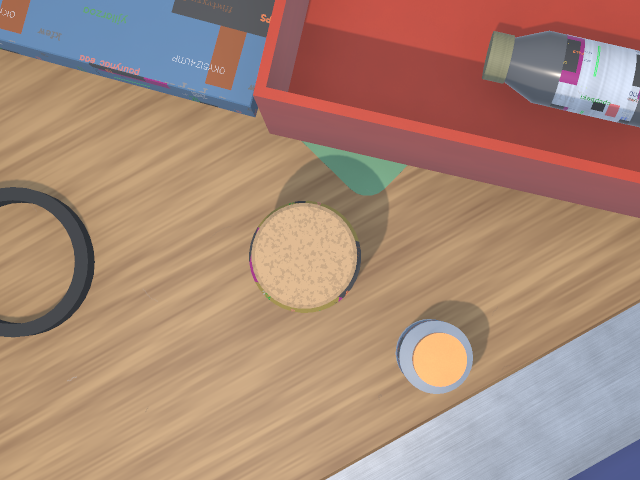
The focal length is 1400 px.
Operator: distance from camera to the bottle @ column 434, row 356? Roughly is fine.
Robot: about 31 in
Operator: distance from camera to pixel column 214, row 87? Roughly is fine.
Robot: about 33 in
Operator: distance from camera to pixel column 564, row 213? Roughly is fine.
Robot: about 35 in
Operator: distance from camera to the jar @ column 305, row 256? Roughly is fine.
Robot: about 29 in
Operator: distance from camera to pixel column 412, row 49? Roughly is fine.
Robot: about 35 in
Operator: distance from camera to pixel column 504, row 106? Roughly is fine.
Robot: about 35 in
